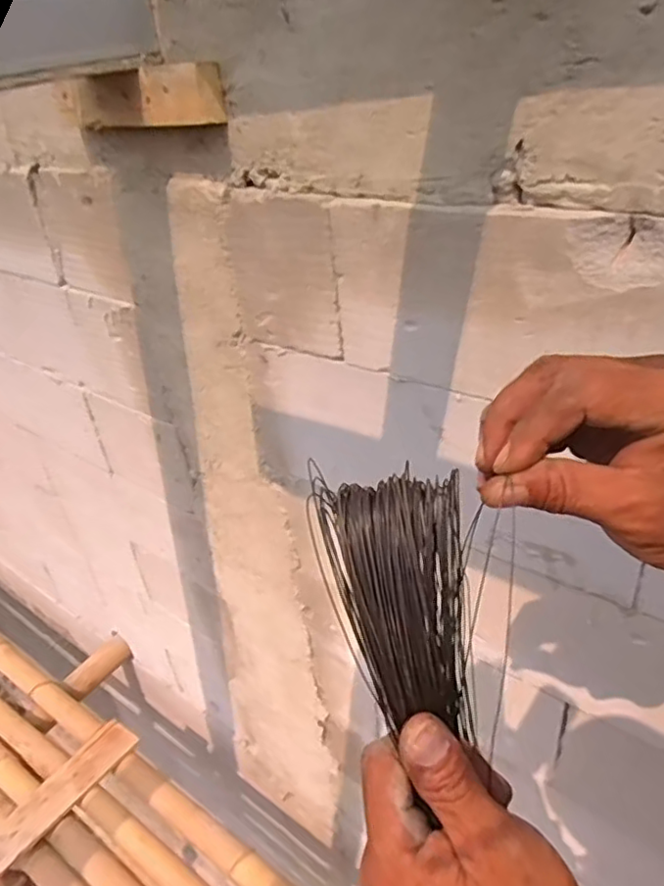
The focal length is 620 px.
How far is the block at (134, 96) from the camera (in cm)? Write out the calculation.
Edge pixels: (62, 101), (223, 93)
Actual span: about 17.7 cm
Apparent span = sqrt((223 - 62)^2 + (101 - 93)^2) = 161 px
Depth = focal length * actual span / apparent span = 620 * 17.7 / 161 = 68.2 cm
